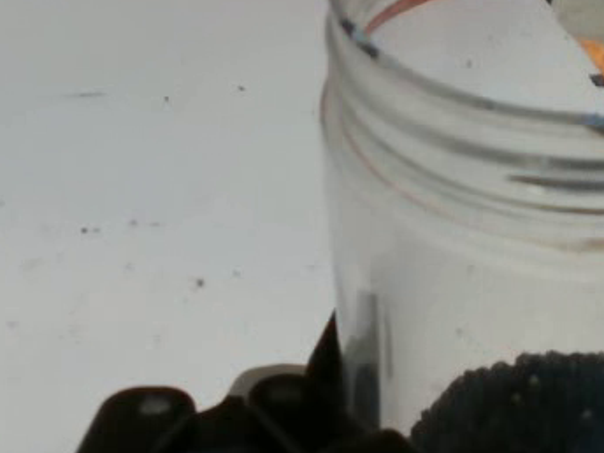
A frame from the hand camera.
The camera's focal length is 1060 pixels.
- Of the two, the spot at pixel (258, 2) and the spot at pixel (209, 267), which one is farther back?
- The spot at pixel (258, 2) is further.
- Of the two, the spot at pixel (297, 297) and the spot at pixel (216, 6), which one is farther back?
- The spot at pixel (216, 6) is further.
- What's the distance to the spot at pixel (192, 106) from the camera position (mm)? A rough figure will do.
- I'd estimate 595 millimeters.
- Depth of the spot at pixel (250, 202) from the viewer (mm)? A rough figure will do.
- Maybe 530 millimeters.
- Please give distance of the spot at pixel (216, 6) from the spot at pixel (258, 2). Report lengths in mm. A rough figure will do.
- Just about 27 millimeters.
- If you stretched a string from the spot at pixel (250, 202) straight to the spot at pixel (297, 297), how long would it be (mm)? A rough figure will do.
- Around 71 millimeters.
